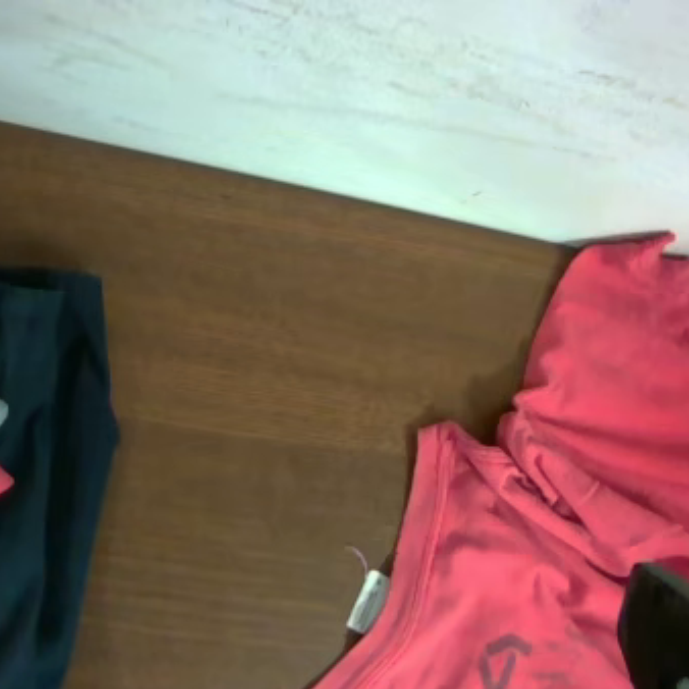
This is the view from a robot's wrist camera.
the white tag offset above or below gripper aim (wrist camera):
down 19.3 centimeters
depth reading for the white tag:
34.9 centimeters
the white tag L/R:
right
